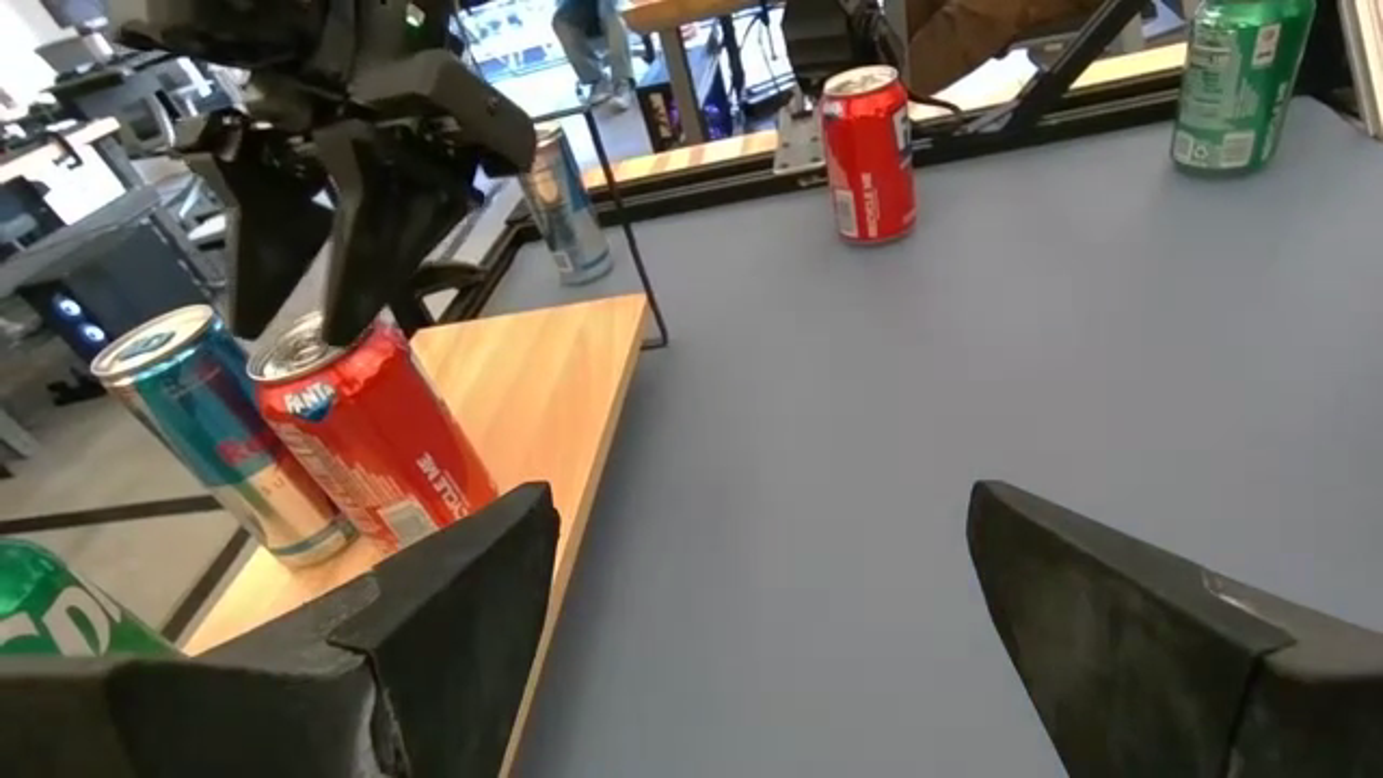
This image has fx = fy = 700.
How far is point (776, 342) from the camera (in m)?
0.502
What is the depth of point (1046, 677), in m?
0.087
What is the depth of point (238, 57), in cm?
25.9
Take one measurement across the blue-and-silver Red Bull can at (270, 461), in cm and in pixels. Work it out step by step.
Actual span ≈ 14.2 cm
Opposite edges: (138, 327), (349, 541)
Span in pixels = √((349 - 138)² + (541 - 327)²) = 301 px
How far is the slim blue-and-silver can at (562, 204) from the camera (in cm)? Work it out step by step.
Actual span ≈ 5.0 cm
Opposite edges: (534, 215), (586, 195)
Span in pixels = √((586 - 534)² + (215 - 195)²) = 56 px
Depth = focal length · actual span / span in pixels = 700 · 5.0 / 56 = 62.5 cm
